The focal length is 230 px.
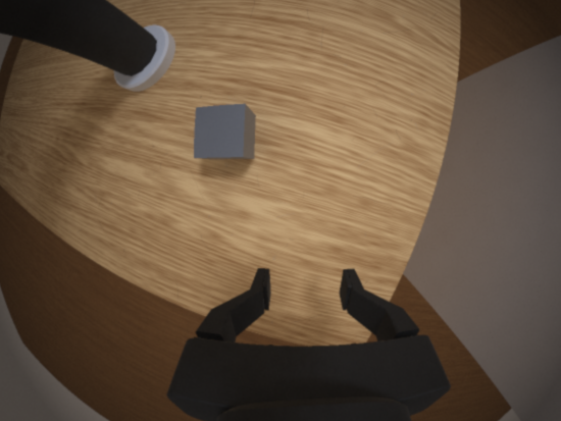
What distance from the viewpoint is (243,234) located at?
247 millimetres

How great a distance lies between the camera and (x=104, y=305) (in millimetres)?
1204

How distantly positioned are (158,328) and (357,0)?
64.76 inches

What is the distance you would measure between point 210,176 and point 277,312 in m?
0.177

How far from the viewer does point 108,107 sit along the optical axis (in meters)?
0.233

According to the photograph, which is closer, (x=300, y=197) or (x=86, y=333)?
(x=300, y=197)

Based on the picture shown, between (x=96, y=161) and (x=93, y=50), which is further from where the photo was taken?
(x=96, y=161)

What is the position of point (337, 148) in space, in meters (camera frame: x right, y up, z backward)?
(0.057, 0.063, -0.221)

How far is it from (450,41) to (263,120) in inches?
10.53

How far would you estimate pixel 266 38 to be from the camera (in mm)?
204

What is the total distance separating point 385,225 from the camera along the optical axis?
23.1cm

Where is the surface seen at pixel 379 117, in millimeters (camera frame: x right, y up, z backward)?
(103, 97, -211)

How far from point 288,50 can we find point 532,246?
49.5 centimetres

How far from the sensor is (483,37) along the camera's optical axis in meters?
0.670

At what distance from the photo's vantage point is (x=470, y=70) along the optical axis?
0.740 m

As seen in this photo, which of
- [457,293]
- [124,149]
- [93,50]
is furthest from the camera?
[457,293]

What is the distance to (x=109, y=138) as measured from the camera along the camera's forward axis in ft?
0.790
